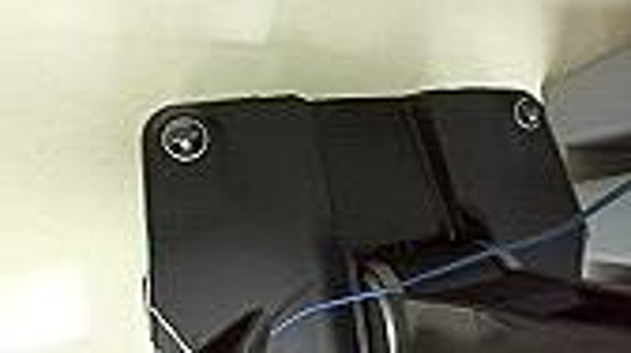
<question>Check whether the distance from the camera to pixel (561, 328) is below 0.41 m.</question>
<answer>yes</answer>
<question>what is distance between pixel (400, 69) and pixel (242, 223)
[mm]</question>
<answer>About 637 mm, straight-line.</answer>
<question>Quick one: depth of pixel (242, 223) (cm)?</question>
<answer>Roughly 42.3 cm from the viewpoint.</answer>
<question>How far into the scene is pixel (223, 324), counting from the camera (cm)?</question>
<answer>38.6 cm or so.</answer>
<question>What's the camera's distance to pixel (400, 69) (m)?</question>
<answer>I'd estimate 0.871 m.</answer>
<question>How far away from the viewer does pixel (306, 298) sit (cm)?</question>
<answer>Looks like 40.0 cm.</answer>
